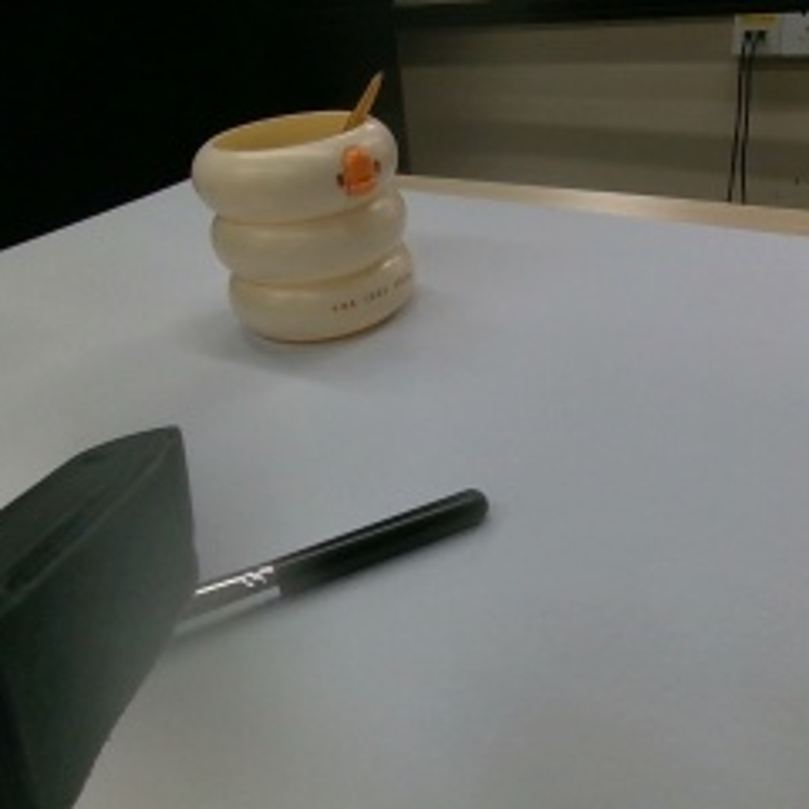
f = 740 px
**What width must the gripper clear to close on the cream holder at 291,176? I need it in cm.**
Roughly 9.8 centimetres.

